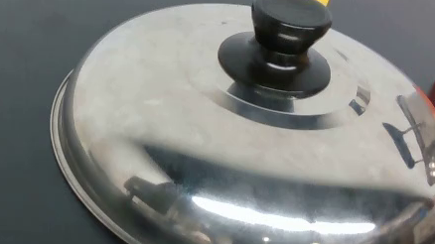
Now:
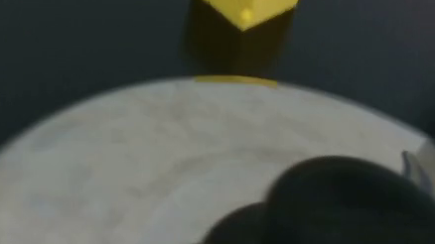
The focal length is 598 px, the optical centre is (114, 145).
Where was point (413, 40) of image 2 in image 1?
[403, 37]
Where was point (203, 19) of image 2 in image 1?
hidden
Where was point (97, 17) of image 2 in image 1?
out of view
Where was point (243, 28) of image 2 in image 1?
hidden
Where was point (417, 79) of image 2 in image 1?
[398, 55]
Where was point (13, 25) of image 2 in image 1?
out of view
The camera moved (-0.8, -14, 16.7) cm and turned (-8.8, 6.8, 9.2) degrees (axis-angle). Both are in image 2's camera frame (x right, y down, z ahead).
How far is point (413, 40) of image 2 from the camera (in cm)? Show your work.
In image 1: (403, 37)
Lens distortion: small
Without the rotation = (403, 37) rotated by (8.8, -6.8, -9.2) degrees = (303, -93)
Parallax in y = -93 - 40 = -133 px
Pixels from centre = -93 - 145 = -238 px
Depth = (focal length · move down - pixels from centre · move ahead) / parallax = (598 · (-14) - (-238) · 16.7) / (-133) = (-8372 - (-3974.6)) / (-133) = -4397.4 / (-133) = 33.1 cm
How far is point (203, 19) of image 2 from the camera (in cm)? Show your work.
In image 1: hidden, so can't triangulate
Estimated depth ≈ 32.6 cm
